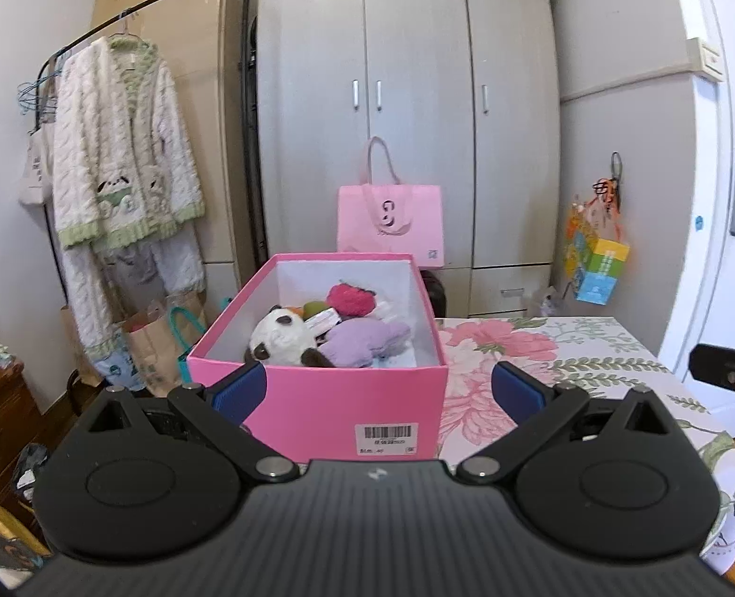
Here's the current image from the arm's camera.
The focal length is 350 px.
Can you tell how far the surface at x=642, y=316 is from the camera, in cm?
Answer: 70.2
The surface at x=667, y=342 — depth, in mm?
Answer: 619
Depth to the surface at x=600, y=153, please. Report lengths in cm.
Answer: 84.3
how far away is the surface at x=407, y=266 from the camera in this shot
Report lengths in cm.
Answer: 50.0
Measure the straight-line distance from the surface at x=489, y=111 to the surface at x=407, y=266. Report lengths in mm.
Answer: 830
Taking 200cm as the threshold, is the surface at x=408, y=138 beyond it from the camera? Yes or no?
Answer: No.
